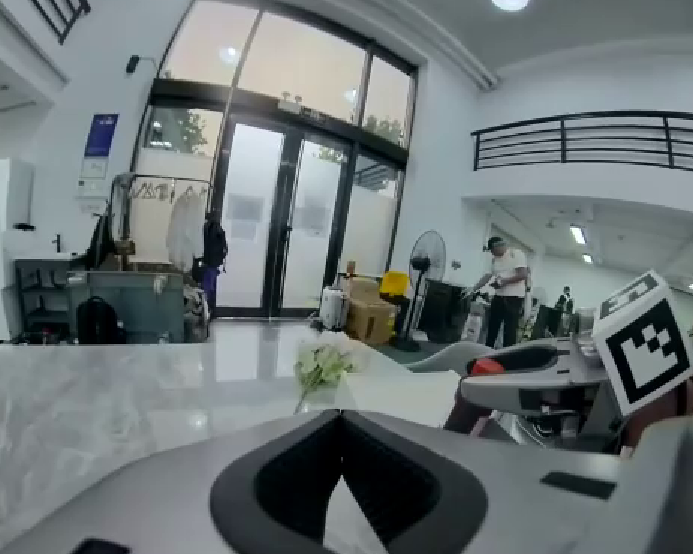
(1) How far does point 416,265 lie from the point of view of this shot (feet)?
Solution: about 9.3 ft
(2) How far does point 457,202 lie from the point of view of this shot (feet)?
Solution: about 12.5 ft
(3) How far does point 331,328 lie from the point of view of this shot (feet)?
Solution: about 8.7 ft
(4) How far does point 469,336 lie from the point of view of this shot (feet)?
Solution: about 11.6 ft
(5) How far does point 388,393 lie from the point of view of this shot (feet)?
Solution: about 1.1 ft
